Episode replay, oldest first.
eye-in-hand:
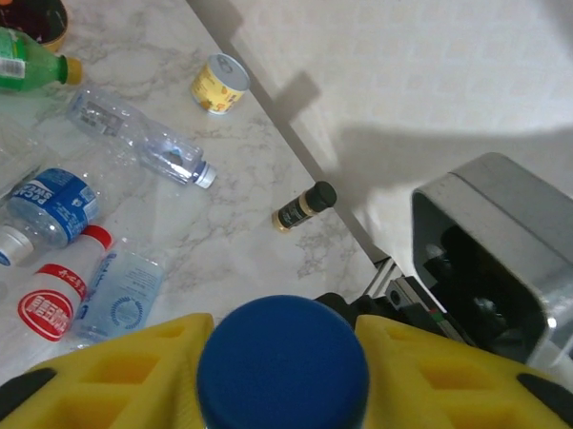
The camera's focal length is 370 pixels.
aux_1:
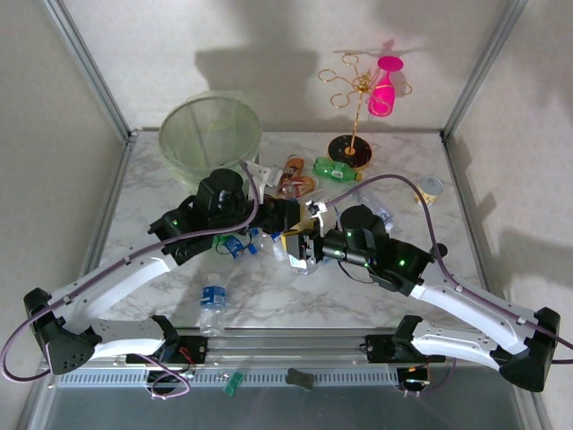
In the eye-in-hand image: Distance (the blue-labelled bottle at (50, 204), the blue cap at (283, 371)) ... 33.1 cm.
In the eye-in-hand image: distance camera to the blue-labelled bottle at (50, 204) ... 31.8 cm.
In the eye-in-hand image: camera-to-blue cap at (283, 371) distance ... 6.1 cm.
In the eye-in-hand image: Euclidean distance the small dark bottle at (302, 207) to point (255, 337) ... 47.0 cm.
